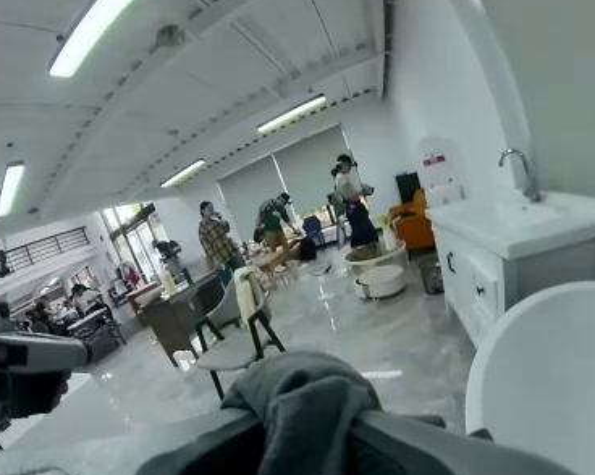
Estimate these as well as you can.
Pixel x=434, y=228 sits 1570 millimetres from the camera.
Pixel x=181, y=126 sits 3573 millimetres from the camera.
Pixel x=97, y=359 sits 3307 millimetres from the camera.
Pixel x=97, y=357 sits 3317 millimetres from the camera.
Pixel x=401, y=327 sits 1724 millimetres from the camera.
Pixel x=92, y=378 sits 1254 millimetres from the camera.
